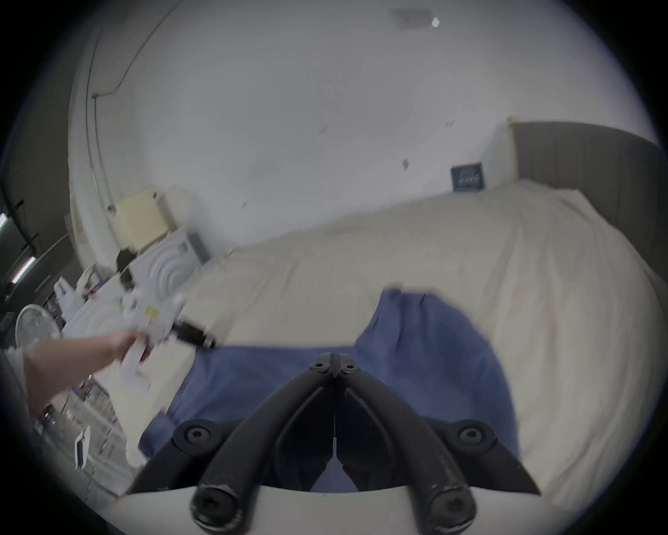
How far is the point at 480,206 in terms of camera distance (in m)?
0.551

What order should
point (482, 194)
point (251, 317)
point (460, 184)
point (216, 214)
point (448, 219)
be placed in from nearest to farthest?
point (251, 317)
point (448, 219)
point (482, 194)
point (460, 184)
point (216, 214)

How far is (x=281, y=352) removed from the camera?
33.7 centimetres

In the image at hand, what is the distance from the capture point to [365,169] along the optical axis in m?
0.898

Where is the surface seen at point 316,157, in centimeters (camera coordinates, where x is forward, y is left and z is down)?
(91.8, 9.0, -56.9)

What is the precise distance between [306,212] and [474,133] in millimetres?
1006

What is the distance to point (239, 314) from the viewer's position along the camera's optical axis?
0.500 m

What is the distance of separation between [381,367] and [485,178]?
1051 millimetres

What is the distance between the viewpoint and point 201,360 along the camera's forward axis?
1.199 feet

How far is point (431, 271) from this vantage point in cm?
38.2

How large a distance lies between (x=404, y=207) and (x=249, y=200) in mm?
917

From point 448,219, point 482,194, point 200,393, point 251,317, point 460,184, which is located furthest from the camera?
point 460,184

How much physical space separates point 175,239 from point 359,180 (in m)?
1.358

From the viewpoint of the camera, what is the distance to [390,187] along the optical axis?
91.6cm

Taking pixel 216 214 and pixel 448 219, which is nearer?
pixel 448 219

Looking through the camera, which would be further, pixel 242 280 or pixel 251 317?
pixel 242 280

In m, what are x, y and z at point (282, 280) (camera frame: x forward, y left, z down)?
(0.589, 0.156, 0.039)

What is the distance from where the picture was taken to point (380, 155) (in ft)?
2.769

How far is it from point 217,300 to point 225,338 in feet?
0.889

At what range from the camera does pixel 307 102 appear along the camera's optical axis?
30.07 inches

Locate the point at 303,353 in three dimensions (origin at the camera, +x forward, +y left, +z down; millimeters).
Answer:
(322, 53, 148)

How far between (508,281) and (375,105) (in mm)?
914

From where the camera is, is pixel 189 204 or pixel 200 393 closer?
pixel 200 393
